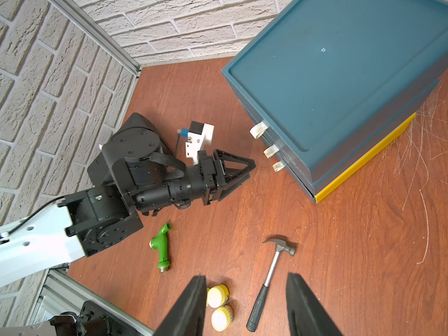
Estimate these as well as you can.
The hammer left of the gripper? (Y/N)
N
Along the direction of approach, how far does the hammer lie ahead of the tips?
approximately 22.5 cm
